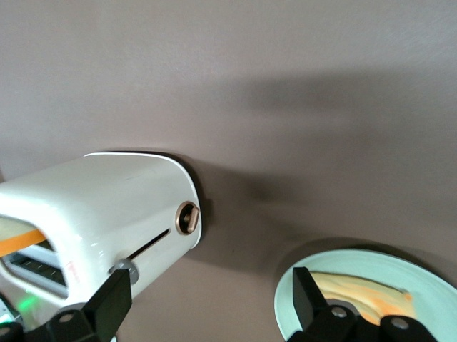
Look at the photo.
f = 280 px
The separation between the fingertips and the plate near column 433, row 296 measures 22.7 cm.
